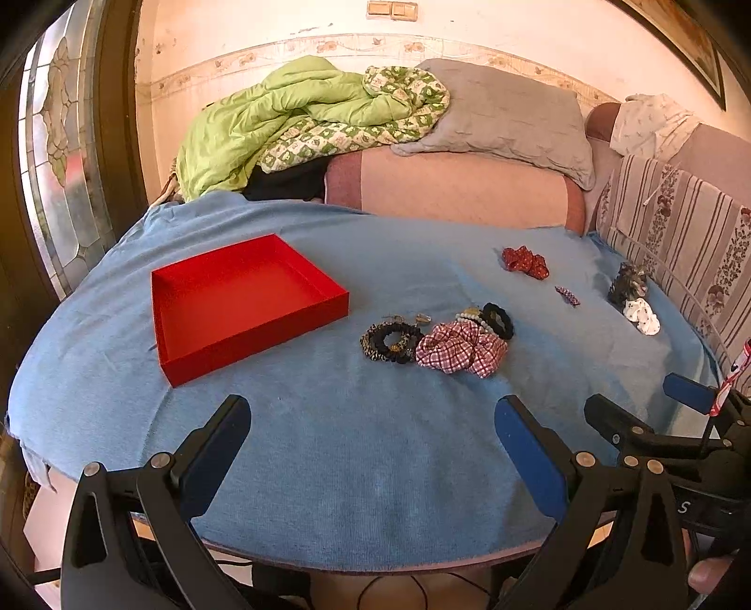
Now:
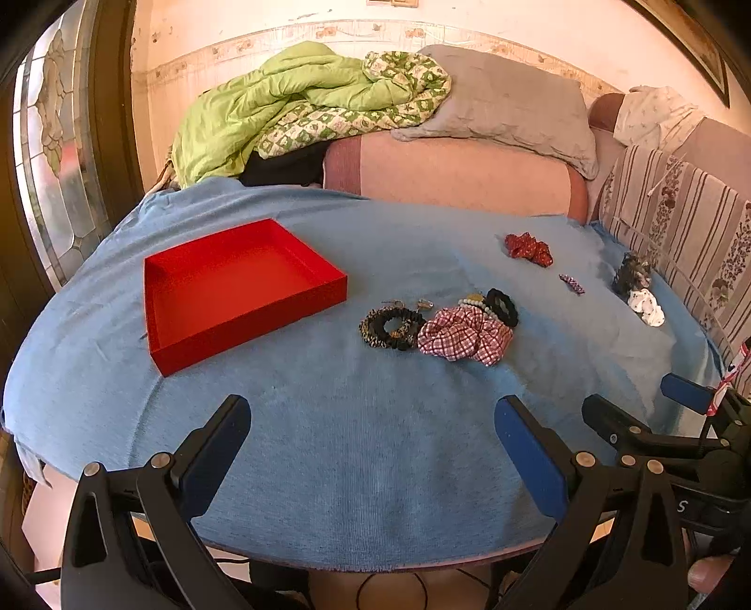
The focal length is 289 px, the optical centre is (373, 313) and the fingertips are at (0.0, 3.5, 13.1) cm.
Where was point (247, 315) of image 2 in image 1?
[253, 329]
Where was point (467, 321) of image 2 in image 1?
[463, 335]
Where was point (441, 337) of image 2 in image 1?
[438, 351]
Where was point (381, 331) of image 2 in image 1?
[381, 345]
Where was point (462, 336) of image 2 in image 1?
[458, 350]
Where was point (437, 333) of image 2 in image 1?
[434, 347]
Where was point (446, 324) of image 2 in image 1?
[442, 339]
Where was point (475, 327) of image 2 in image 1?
[471, 340]
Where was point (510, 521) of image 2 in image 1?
[504, 525]
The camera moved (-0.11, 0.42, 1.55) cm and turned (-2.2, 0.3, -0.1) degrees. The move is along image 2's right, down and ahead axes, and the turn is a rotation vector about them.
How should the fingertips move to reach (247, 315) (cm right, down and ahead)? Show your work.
Match in image 1: (253, 329)
Lens distortion: small
With the camera's turn undone = (253, 329) rotated by (2.2, -0.3, 0.1) degrees = (251, 318)
Parallax in x = 251 - 247 = 4 px, too small to triangulate
Estimated depth ≈ 27.1 cm
Right of the camera ≈ -12.7 cm
Down from the camera ≈ 0.2 cm
Offset = (right, down, depth) - fingertips = (-12.7, 0.2, 27.1) - (0.0, 3.5, 13.1) = (-12.7, -3.3, 14.0) cm
Between the fingers? no
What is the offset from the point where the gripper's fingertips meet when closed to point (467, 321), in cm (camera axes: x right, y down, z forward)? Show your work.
Match in image 1: (463, 335)
Lens distortion: small
With the camera's turn undone = (463, 335) rotated by (2.2, -0.3, 0.1) degrees = (461, 324)
Parallax in x = 461 - 467 = -6 px, too small to triangulate
Estimated depth ≈ 28.7 cm
Right of the camera ≈ 9.7 cm
Down from the camera ≈ 0.8 cm
Offset = (right, down, depth) - fingertips = (9.7, 0.8, 28.7) - (0.0, 3.5, 13.1) = (9.7, -2.7, 15.6) cm
Between the fingers? no
